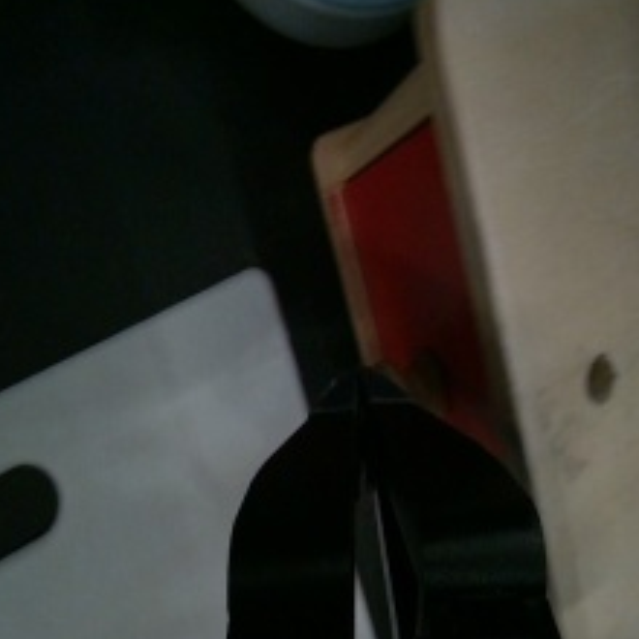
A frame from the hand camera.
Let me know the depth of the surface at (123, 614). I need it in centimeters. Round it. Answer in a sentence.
Measured from the camera, the surface at (123, 614) is 18 cm away.

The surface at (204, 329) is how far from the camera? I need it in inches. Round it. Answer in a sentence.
Relative to the camera, the surface at (204, 329) sits at a depth of 7 in.

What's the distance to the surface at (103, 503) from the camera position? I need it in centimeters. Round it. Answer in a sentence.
In camera coordinates, the surface at (103, 503) has a depth of 18 cm.

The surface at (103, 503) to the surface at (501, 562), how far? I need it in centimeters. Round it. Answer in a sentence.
The surface at (501, 562) lies at a distance from the surface at (103, 503) of about 16 cm.

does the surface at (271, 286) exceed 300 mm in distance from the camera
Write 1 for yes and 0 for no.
0

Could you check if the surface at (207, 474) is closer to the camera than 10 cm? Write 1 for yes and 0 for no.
0

